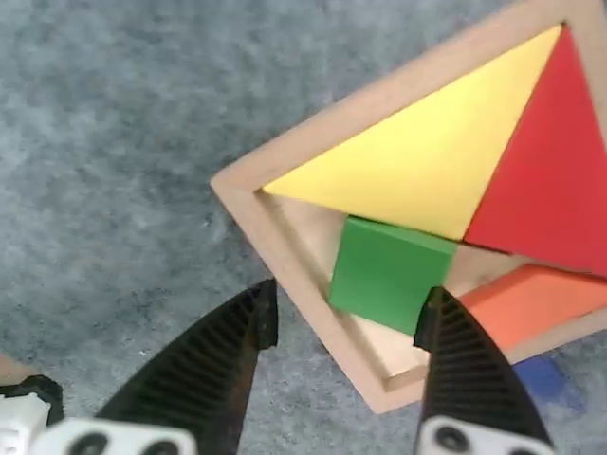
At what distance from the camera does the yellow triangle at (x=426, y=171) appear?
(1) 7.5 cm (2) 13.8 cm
2
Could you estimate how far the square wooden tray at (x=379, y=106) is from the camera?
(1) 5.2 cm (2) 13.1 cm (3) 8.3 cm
2
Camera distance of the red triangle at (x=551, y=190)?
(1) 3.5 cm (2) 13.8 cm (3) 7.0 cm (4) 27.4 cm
2
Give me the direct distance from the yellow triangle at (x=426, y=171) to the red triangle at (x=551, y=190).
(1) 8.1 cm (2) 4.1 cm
2
